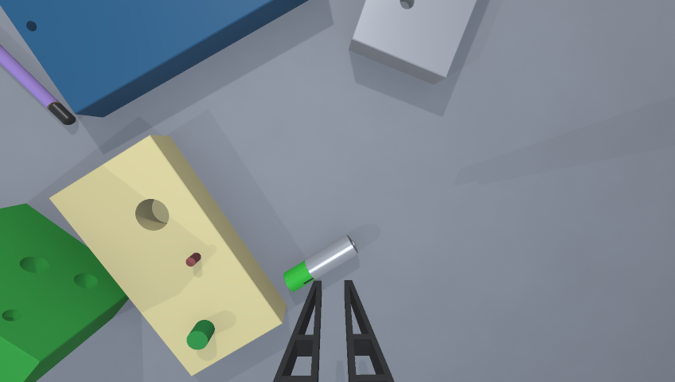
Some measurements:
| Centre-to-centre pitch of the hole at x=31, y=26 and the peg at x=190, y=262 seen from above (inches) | 6 |
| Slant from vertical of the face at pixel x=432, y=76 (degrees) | 1 |
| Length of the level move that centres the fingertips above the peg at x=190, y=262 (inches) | 3 |
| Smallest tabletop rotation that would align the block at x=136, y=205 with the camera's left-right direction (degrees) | 59 |
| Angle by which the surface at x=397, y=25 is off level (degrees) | 0 |
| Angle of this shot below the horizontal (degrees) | 80 |
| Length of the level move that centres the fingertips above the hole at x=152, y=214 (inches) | 4 |
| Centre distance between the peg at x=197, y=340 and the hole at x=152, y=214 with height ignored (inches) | 3 |
